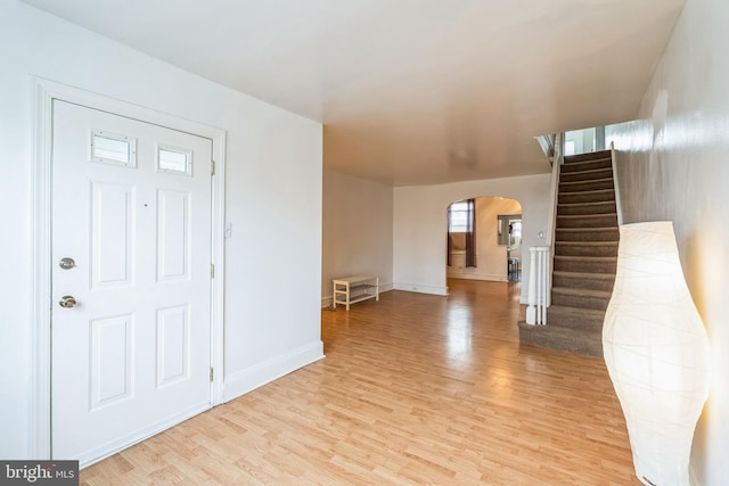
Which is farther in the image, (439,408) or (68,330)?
(439,408)

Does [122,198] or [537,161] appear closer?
[122,198]

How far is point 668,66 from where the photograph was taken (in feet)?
6.61

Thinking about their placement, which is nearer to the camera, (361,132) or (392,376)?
(392,376)

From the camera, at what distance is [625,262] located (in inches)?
60.1

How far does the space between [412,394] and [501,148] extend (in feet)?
11.1

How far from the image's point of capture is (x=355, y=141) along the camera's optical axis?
411cm

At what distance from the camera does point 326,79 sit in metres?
2.43

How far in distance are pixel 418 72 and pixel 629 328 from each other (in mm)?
1991

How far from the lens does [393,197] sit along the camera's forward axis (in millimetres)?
8016

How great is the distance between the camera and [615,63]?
2.24 metres

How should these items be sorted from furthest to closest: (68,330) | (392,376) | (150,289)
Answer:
1. (392,376)
2. (150,289)
3. (68,330)

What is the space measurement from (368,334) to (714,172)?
3710 mm

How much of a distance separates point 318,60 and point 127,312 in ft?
6.78

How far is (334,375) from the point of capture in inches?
122

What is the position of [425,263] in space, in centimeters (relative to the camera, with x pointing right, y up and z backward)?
(143, -48, -761)

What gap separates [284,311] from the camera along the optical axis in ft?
10.2

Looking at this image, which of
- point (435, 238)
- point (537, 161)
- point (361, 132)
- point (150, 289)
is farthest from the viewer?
point (435, 238)

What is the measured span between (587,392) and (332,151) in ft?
13.0

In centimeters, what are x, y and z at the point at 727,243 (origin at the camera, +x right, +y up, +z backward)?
(138, 0, -123)

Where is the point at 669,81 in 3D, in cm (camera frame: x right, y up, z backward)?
(188, 100, -200)

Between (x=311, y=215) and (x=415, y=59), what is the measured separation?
1771 mm

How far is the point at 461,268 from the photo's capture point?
1030 cm
